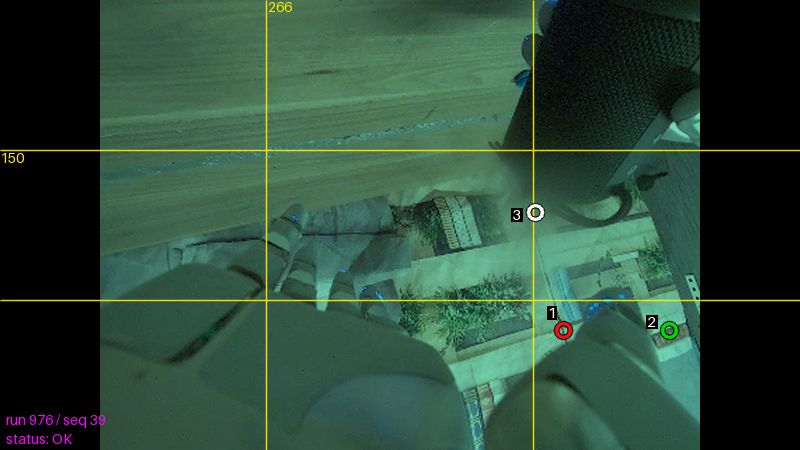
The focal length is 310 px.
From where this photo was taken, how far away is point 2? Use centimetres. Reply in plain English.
The camera sees point 2 at a depth of 90.0 centimeters.

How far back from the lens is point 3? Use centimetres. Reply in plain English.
The depth of point 3 is 81.0 centimeters.

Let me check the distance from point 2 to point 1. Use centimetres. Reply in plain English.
As the crow flies, point 2 to point 1 is 39.6 centimeters.

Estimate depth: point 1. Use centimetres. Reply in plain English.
From the lens, point 1 is about 73.8 centimeters away.

